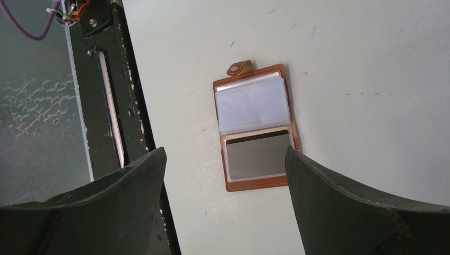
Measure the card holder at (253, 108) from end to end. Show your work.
True size: about 17.3 cm
Edge pixels: (248, 60), (264, 188)
Apparent size = sqrt((264 - 248)^2 + (188 - 60)^2) = 129 px
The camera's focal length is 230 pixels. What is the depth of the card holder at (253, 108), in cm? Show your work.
Depth = focal length * true size / apparent size = 230 * 17.3 / 129 = 30.8 cm
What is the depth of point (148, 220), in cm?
11.6
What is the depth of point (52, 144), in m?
0.436
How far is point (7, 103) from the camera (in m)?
0.496
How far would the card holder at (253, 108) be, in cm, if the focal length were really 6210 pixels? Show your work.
Depth = focal length * true size / apparent size = 6210 * 17.3 / 129 = 832.8 cm
